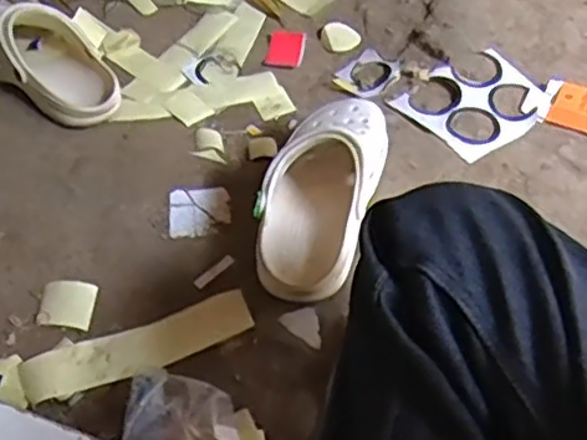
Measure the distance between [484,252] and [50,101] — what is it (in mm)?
546

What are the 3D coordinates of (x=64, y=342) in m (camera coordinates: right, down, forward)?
(-0.201, 0.107, 0.646)

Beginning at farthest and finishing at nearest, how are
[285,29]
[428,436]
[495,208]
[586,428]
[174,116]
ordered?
[285,29] > [174,116] > [495,208] > [428,436] > [586,428]

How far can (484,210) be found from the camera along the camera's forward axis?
0.453m

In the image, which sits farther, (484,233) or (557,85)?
(557,85)

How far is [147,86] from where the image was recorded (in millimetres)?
887

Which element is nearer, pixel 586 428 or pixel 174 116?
pixel 586 428

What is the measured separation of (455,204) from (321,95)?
469 mm

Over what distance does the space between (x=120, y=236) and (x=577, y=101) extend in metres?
0.502

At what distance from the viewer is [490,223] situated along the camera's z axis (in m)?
0.445

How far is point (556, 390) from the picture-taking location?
386 mm

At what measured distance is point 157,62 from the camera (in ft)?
2.982

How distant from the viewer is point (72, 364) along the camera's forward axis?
630mm

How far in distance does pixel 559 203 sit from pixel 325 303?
26.4cm

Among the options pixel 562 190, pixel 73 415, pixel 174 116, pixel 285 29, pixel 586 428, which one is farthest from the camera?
pixel 285 29

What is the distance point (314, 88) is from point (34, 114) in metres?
0.329

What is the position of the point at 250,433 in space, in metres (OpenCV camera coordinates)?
(-0.035, 0.174, 0.605)

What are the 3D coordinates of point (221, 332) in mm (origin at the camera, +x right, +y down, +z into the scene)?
(-62, 98, 646)

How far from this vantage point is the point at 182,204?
745mm

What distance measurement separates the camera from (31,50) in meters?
0.892

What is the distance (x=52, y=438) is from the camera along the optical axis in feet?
1.598

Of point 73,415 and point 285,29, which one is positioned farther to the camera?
point 285,29

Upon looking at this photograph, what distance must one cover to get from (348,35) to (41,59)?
1.234 feet
